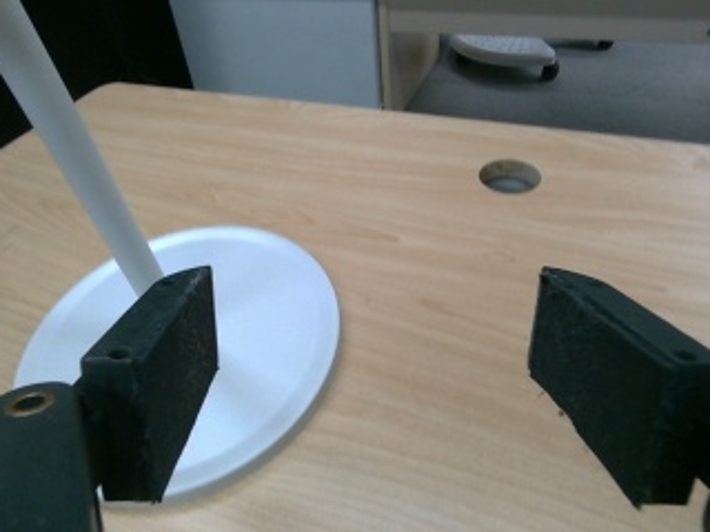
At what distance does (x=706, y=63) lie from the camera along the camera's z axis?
1.789m

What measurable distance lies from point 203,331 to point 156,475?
2.8cm

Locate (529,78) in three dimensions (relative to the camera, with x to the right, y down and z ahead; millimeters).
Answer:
(649, -702, 1830)

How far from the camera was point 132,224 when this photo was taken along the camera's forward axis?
0.804 ft

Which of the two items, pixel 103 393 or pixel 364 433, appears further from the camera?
pixel 364 433

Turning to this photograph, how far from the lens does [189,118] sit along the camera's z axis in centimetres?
54.6

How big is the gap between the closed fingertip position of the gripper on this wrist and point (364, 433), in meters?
0.170

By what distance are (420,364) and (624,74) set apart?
1.924m

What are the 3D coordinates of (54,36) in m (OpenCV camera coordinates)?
(-0.921, -0.705, 1.422)

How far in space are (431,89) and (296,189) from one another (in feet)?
5.163

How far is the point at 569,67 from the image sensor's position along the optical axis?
6.119 feet

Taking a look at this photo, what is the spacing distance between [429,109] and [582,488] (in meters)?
1.651

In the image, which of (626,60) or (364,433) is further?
(626,60)

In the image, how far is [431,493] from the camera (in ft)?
0.774

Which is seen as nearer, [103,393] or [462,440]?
[103,393]

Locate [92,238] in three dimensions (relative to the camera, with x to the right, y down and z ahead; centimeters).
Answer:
(-22.5, -2.4, 40.0)

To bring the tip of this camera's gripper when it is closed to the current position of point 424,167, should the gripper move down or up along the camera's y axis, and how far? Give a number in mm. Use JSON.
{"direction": "up", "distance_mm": 94}

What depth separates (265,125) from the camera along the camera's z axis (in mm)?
516

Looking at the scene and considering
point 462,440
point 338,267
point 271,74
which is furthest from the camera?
point 271,74

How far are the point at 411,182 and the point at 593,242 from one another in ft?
0.488

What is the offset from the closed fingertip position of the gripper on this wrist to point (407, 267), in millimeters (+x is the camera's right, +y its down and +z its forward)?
(33, -6, 234)

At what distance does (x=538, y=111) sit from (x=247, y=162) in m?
1.457

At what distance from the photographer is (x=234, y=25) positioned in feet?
5.033

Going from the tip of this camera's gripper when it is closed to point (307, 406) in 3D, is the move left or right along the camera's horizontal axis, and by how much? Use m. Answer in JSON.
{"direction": "left", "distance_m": 0.030}

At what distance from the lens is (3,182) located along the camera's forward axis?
48.0 cm

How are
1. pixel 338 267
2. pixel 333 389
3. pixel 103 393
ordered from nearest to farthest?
pixel 103 393 < pixel 333 389 < pixel 338 267

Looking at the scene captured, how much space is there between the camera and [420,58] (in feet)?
5.821
